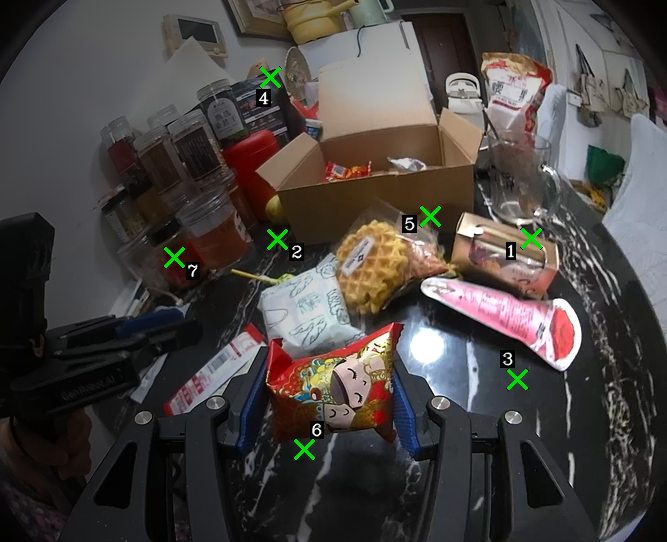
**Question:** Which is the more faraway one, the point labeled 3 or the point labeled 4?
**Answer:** The point labeled 4.

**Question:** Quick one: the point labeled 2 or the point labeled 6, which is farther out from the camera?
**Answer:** The point labeled 2.

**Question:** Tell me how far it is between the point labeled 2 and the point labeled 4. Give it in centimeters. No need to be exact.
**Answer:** 35 centimeters.

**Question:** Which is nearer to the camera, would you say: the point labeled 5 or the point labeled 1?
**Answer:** The point labeled 1.

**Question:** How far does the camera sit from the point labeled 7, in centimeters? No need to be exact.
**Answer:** 33 centimeters.

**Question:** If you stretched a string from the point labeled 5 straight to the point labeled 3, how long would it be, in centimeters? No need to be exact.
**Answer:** 20 centimeters.

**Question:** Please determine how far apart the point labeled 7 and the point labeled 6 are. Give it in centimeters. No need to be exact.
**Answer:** 31 centimeters.

